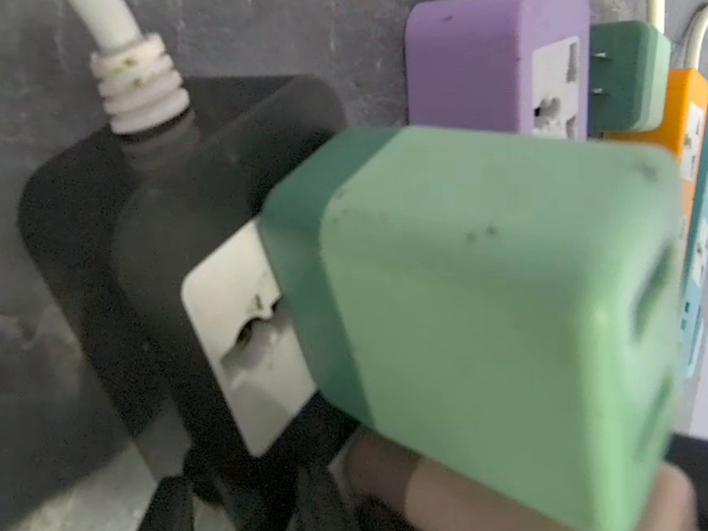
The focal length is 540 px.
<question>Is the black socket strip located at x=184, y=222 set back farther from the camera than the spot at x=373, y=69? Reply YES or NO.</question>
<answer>NO</answer>
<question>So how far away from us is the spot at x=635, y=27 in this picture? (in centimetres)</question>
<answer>23.8 cm or so.</answer>
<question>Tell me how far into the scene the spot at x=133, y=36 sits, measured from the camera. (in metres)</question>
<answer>I'd estimate 0.076 m.</answer>
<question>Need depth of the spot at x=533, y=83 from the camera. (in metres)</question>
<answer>Maybe 0.149 m.</answer>
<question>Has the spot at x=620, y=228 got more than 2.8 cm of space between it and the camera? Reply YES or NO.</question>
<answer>YES</answer>
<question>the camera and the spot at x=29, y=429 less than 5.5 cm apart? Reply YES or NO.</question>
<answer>NO</answer>
